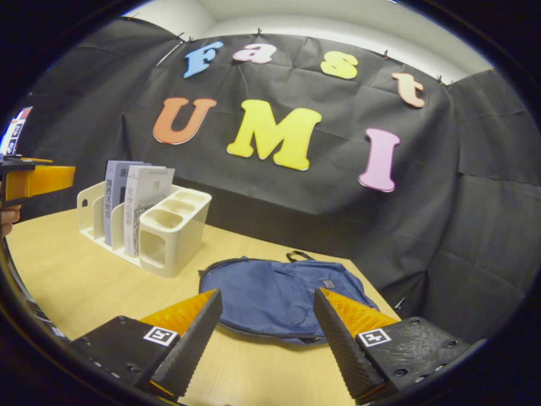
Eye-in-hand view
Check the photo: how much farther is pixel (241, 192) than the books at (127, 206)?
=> Approx. 41.7 cm.
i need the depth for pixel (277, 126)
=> Approx. 73.2 cm.
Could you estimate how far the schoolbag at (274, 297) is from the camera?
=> Approx. 33.0 cm.
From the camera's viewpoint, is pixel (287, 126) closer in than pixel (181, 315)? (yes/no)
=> No.
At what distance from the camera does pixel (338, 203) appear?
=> Approx. 71.5 cm.
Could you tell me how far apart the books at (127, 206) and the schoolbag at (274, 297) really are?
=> Approx. 39.4 cm.
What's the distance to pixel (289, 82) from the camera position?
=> Approx. 71.3 cm.
